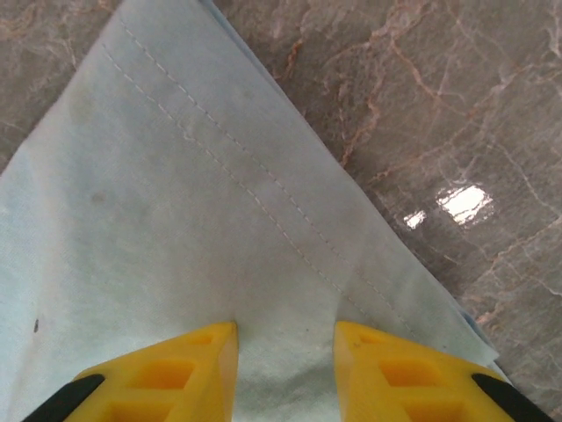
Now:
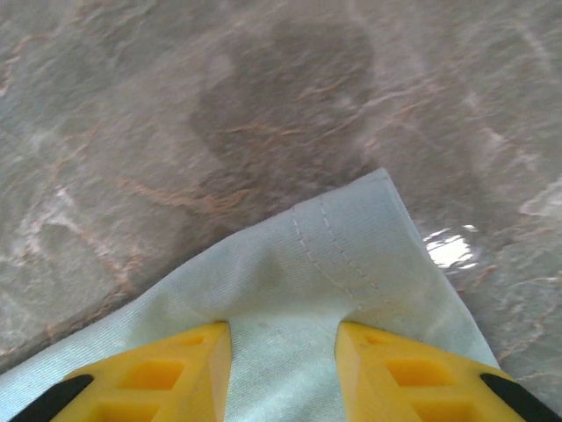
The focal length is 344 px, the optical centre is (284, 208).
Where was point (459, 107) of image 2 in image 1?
out of view
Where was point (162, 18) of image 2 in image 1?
out of view
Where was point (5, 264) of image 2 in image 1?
out of view
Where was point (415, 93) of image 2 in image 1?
out of view
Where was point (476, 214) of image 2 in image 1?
out of view
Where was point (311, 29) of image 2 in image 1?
out of view
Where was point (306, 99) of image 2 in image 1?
out of view
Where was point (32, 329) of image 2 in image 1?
out of view
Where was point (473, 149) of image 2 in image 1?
out of view
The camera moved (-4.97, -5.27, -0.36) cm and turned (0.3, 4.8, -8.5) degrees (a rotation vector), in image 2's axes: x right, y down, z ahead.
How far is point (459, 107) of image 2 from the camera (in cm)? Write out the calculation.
Match in image 1: out of view, so can't triangulate
Depth: about 7.2 cm
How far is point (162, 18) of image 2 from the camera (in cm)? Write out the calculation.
Match in image 1: out of view, so can't triangulate
Depth: about 6.9 cm
